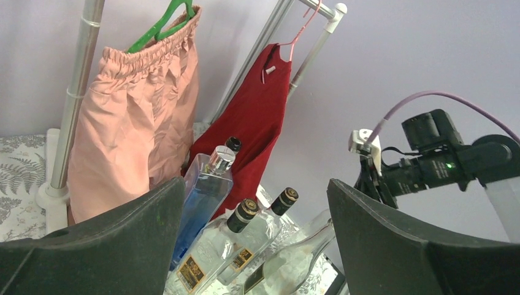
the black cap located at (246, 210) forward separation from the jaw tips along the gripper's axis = 100 mm
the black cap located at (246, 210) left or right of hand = left
